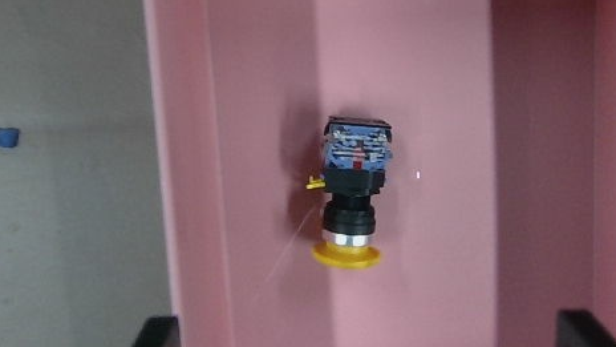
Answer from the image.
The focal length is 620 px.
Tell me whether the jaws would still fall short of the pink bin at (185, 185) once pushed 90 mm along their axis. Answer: Yes.
